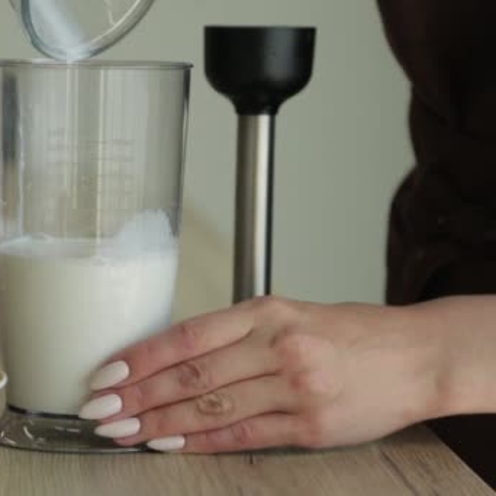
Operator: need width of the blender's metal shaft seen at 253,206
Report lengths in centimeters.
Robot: 2.0 centimeters
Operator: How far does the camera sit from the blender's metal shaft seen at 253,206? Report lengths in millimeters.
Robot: 1277 millimeters
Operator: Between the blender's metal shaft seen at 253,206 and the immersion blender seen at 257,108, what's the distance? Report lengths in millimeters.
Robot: 58 millimeters
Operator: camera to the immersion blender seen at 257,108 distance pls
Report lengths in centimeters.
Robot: 125.8 centimeters
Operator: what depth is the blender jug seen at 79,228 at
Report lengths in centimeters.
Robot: 115.1 centimeters
